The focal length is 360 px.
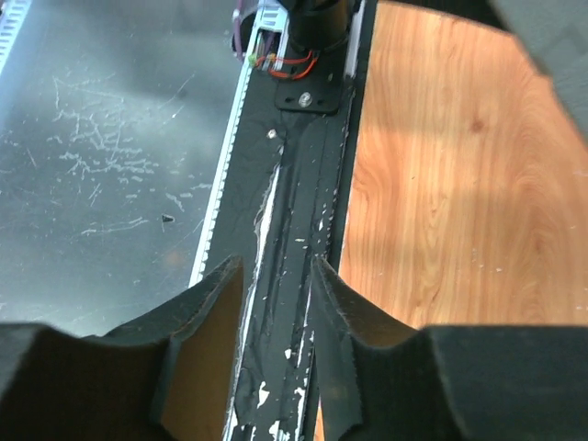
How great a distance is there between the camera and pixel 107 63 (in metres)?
0.445

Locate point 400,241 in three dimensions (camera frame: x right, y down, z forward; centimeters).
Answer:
(10.1, 2.2, 33.3)

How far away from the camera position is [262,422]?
0.308 metres

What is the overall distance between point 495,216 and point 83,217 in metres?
0.420

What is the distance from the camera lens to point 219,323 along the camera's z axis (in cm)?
10.3

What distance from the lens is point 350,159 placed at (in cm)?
36.4

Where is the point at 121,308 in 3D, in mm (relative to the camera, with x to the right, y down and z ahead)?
(-169, 90, 354)

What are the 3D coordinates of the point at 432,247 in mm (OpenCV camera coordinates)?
(129, 27, 327)

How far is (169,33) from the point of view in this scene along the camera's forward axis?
0.443 meters

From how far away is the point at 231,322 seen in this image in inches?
4.90

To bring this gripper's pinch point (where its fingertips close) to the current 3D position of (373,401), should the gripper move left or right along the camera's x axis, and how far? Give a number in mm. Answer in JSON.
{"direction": "right", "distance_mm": 19}

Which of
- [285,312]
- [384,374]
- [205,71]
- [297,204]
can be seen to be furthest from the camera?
[205,71]

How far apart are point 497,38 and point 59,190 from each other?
51.0 cm

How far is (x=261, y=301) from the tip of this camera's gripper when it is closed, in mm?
198

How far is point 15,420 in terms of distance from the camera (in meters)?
0.033

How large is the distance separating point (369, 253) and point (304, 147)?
128 millimetres

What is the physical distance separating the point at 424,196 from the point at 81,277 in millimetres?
357

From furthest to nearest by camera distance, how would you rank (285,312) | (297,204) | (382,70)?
(382,70), (297,204), (285,312)

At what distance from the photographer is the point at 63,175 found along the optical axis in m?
0.407

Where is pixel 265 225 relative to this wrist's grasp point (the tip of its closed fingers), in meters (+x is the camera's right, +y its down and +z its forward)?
(-0.019, -0.012, 0.206)

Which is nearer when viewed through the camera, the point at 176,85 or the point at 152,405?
the point at 152,405

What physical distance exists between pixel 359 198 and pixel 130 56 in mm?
338

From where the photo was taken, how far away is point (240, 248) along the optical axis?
35.2cm

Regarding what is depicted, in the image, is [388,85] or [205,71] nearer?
[388,85]

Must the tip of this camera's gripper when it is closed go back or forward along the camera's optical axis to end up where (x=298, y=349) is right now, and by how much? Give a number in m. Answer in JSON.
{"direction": "forward", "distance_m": 0.172}

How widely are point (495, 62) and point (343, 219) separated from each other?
23.2 cm
